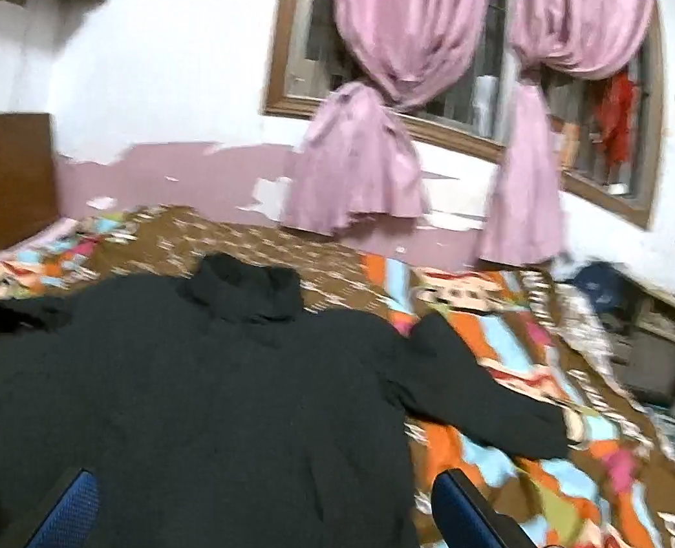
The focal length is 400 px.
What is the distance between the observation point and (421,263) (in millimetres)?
1536

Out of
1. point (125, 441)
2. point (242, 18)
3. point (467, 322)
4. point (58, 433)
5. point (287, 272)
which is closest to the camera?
point (58, 433)

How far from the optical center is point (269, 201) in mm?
1458

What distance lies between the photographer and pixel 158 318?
547 millimetres

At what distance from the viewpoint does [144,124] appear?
1.335 metres

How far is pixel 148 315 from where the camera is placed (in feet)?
1.785

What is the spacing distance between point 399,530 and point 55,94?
6.013 ft

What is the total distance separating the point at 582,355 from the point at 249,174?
1.280 m

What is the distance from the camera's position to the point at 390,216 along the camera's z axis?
1.478 meters

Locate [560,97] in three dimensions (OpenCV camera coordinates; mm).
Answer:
(979, -802, 1403)

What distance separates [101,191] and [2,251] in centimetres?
49.5

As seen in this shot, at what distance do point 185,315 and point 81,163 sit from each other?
1221 mm

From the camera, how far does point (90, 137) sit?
1.321 meters

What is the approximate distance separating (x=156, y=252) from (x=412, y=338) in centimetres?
74.2

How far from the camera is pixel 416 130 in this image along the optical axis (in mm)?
1393

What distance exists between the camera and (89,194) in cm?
139.2

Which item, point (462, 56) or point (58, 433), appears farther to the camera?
point (462, 56)

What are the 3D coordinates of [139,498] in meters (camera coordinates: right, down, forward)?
(-0.158, 0.179, 0.255)

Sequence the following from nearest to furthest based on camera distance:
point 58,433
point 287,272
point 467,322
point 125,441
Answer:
point 58,433, point 125,441, point 287,272, point 467,322

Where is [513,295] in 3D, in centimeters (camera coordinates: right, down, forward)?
(61.1, 4.8, 128.6)

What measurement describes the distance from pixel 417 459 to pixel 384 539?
0.380 feet

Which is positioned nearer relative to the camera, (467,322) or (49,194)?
(467,322)

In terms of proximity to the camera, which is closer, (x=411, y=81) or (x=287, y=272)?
(x=287, y=272)
